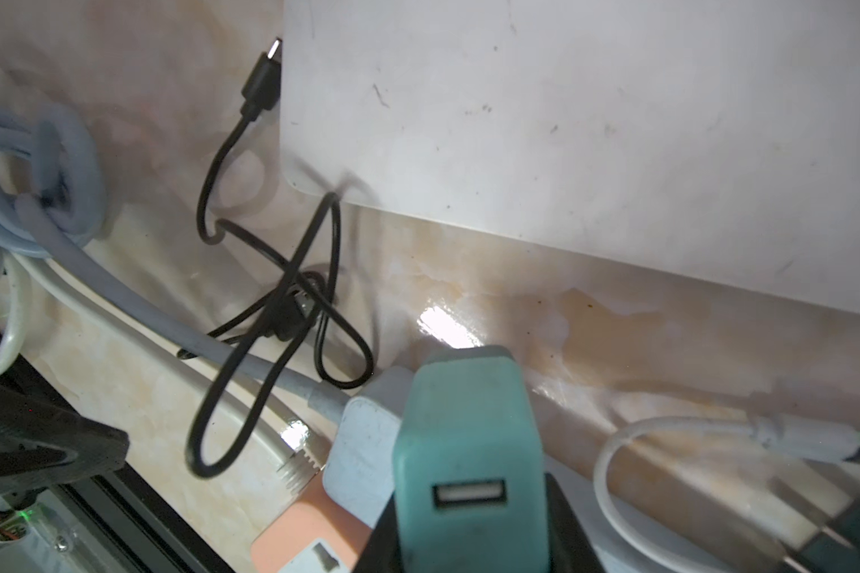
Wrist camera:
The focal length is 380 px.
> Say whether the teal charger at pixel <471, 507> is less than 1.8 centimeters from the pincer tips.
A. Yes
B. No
B
